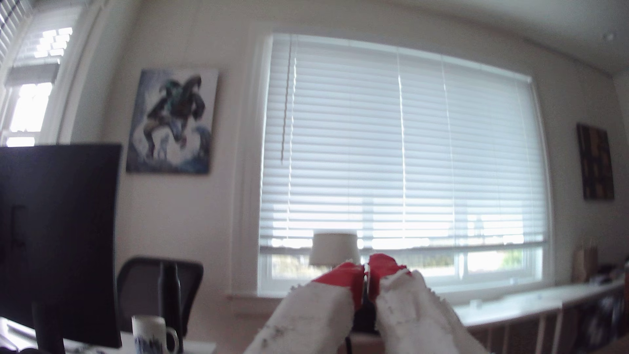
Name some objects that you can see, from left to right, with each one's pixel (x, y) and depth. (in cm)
- black computer monitor: [57, 202]; 66.5 cm
- black mesh office chair: [137, 279]; 149.8 cm
- colorful canvas painting: [170, 131]; 203.7 cm
- white window blind: [397, 148]; 226.2 cm
- brown paper bag: [585, 264]; 206.0 cm
- colorful canvas painting: [594, 145]; 262.4 cm

